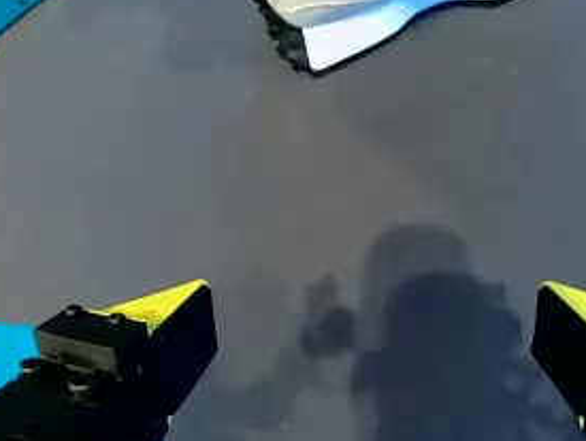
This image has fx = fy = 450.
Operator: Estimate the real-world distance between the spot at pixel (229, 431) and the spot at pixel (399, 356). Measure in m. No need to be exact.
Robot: Just about 0.13 m.
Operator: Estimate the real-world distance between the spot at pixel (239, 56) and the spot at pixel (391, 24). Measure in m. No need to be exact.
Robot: Just about 0.13 m.
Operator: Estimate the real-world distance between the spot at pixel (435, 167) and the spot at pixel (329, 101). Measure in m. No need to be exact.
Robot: Just about 0.09 m.
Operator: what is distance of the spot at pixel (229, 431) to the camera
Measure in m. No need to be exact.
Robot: It's about 0.30 m away.
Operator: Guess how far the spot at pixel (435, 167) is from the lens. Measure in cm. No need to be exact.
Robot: Depth: 29 cm.
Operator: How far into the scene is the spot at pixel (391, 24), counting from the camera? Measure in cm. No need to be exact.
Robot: Around 30 cm.
